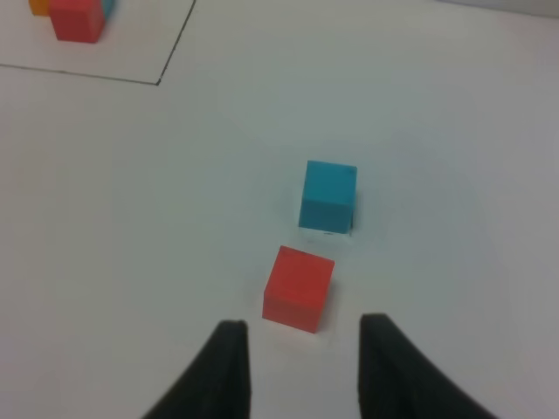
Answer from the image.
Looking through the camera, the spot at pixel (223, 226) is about 43.2 cm away.
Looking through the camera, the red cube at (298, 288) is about 36.3 cm away.
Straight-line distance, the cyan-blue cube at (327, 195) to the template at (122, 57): 28.5 cm.
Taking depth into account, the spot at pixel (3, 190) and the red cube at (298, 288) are 25.7 cm apart.
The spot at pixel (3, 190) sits 43.5 cm from the camera.
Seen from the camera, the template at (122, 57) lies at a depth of 55.2 cm.
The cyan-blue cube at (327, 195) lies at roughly 41.0 cm from the camera.
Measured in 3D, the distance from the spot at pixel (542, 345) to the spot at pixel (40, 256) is 37.7 cm.
